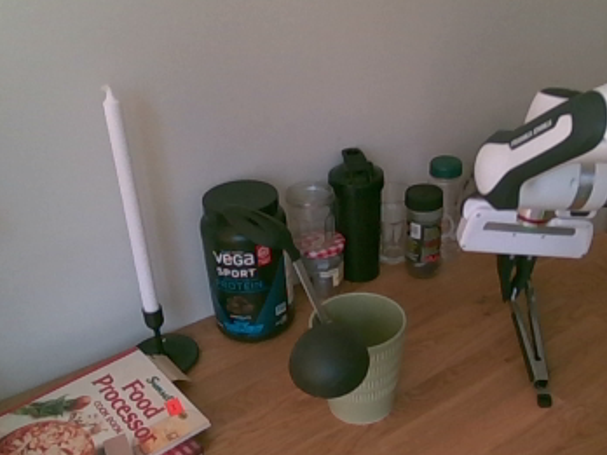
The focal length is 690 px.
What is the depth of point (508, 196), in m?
0.823
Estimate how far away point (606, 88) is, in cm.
67.6
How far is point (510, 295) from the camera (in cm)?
109.5
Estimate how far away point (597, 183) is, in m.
0.838
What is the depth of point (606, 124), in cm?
66.5
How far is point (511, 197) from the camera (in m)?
0.827
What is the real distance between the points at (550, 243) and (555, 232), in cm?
1.8
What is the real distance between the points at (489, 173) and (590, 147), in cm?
16.9
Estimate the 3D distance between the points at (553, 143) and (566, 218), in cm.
28.4
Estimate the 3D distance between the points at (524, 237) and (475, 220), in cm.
8.2
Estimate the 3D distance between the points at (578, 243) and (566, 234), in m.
0.025
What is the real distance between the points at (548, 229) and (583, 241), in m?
0.058
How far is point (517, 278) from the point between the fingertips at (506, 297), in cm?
4.9
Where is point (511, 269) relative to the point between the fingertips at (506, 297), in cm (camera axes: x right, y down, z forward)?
-0.1, -4.6, -4.5
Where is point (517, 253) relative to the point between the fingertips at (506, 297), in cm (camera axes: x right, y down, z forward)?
0.1, -7.0, -6.9
